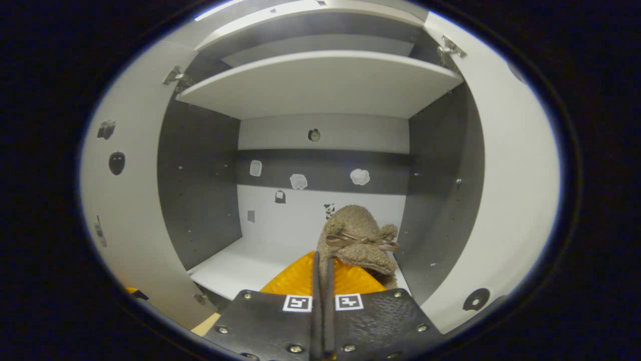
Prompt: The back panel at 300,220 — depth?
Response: That's 17.5 inches.

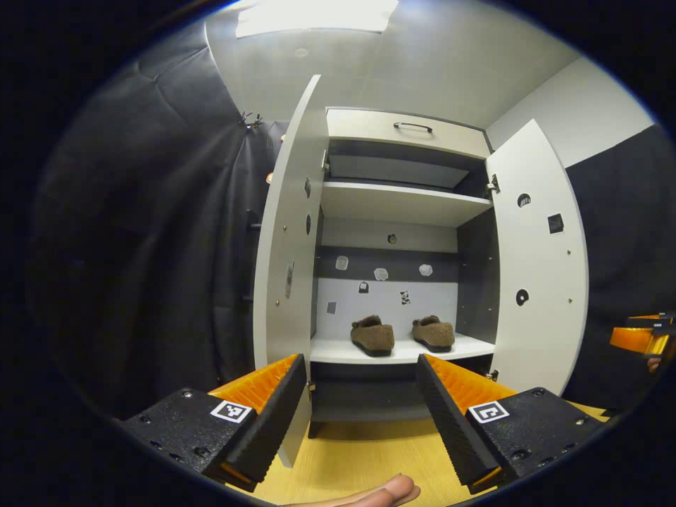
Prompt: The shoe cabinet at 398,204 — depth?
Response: That's 24.5 inches.

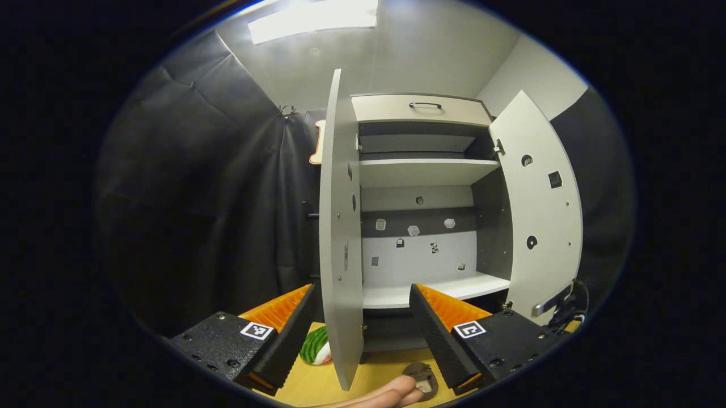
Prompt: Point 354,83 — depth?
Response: That's 59.6 inches.

